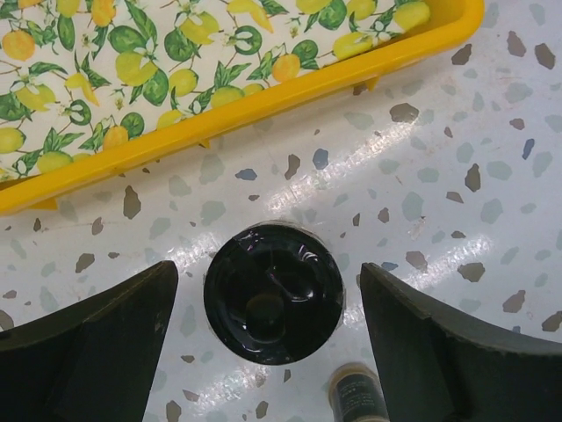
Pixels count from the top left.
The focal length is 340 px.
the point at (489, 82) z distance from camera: 254mm.
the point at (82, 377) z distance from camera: 79mm.
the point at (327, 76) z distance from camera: 196mm.
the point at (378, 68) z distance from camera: 198mm.
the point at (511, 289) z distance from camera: 250mm.
